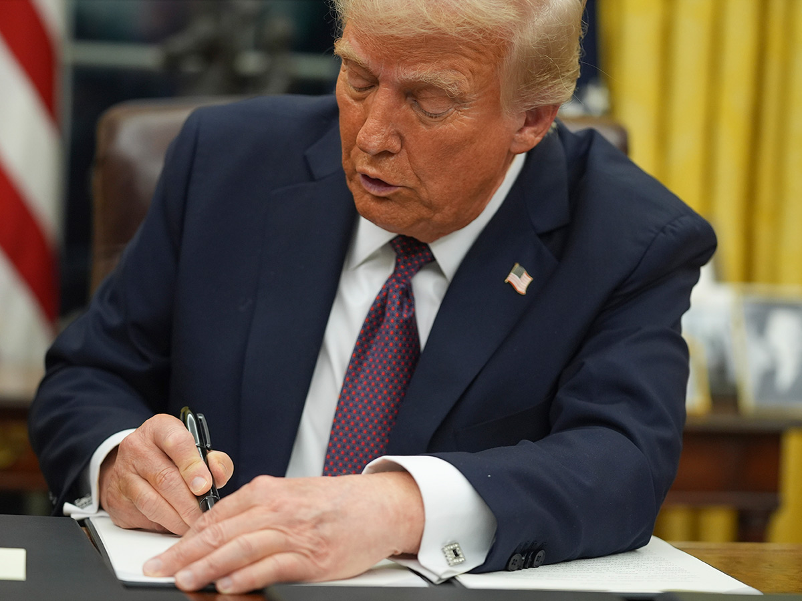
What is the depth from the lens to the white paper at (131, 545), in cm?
149.0
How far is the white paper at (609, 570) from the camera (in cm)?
149.5
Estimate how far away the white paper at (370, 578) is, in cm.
146.1
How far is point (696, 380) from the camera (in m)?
2.445
